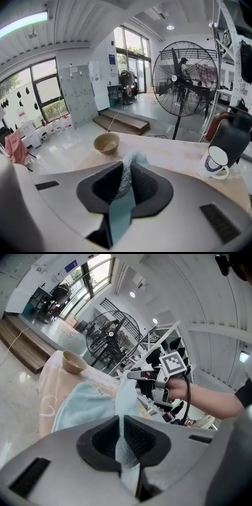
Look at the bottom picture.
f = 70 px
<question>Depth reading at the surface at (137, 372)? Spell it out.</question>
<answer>Twenty-five centimetres</answer>
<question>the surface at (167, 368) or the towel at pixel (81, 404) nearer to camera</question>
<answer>The towel at pixel (81, 404)</answer>
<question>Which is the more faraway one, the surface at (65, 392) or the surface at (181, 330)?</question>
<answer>The surface at (181, 330)</answer>
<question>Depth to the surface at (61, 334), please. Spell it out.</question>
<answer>One hundred fifty-two centimetres</answer>
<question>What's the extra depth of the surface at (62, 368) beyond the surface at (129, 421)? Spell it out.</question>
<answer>Thirteen centimetres</answer>
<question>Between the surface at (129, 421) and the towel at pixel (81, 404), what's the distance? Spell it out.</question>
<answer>Fifteen centimetres</answer>
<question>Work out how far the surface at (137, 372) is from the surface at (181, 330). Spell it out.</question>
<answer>Two hundred thirty-nine centimetres</answer>
